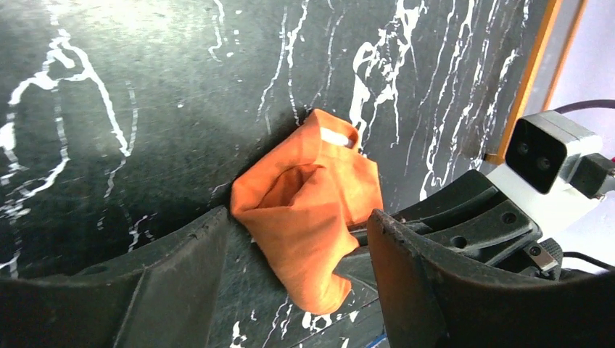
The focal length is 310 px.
- the rust-orange cloth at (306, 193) approach depth from fingertips: 0.8 cm
- lateral correction for the rust-orange cloth: Right 0.5 cm
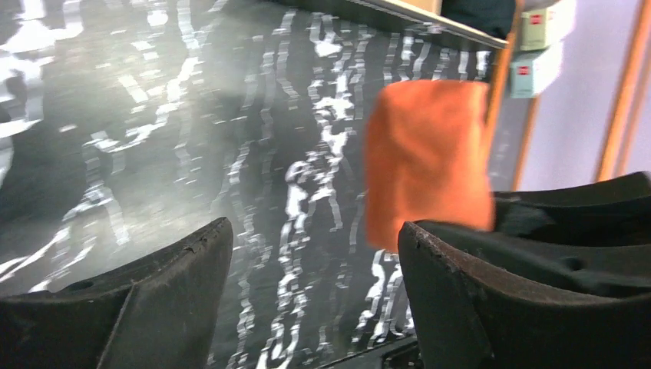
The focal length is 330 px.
- the orange cloth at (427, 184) approach depth from fingertips: 3.3 cm
- lateral correction for the orange cloth: Right 6.0 cm
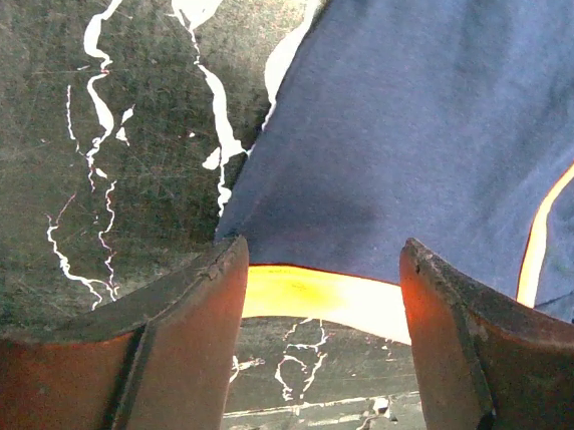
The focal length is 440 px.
- the navy cloth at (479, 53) approach depth from fingertips: 4.3 cm
- lateral correction for the navy cloth: Right 5.2 cm
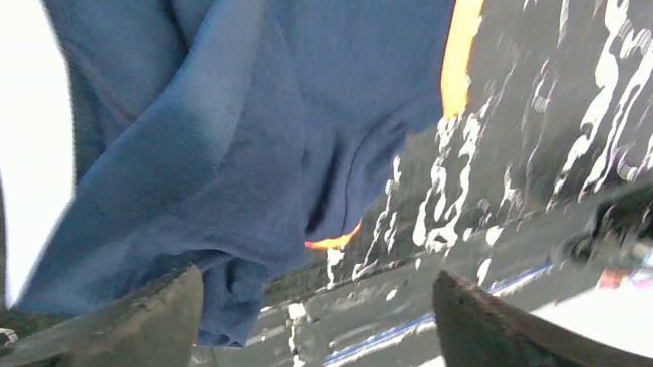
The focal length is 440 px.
- the navy cloth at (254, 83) approach depth from fingertips: 5.9 cm
- lateral correction for the navy cloth: Left 2.3 cm
